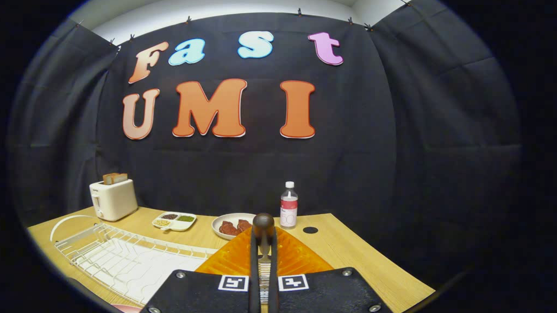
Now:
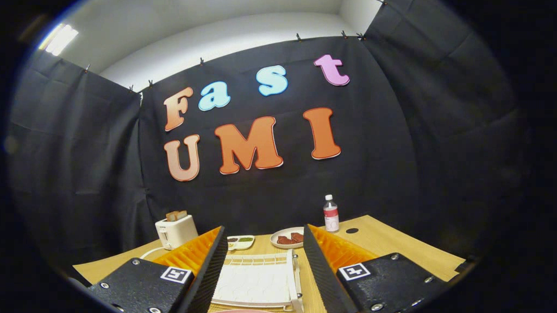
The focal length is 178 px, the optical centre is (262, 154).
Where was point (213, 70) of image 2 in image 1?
[197, 28]
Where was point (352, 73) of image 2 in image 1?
[347, 56]
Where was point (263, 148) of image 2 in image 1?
[226, 113]
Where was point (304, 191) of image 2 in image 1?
[263, 171]
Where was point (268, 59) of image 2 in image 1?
[258, 25]
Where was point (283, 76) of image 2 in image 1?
[269, 42]
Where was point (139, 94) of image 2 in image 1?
[117, 47]
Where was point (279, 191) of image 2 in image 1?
[232, 167]
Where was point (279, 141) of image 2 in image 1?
[245, 109]
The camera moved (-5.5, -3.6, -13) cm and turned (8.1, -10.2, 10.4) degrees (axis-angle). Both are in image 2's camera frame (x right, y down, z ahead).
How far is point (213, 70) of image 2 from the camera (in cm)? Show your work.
Same point in image 1: (197, 28)
Lens distortion: too large to triangulate
Depth by eye ≈ 111.8 cm
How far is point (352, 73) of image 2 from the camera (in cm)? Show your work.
Same point in image 1: (347, 56)
Lens distortion: too large to triangulate
Depth by eye ≈ 90.7 cm
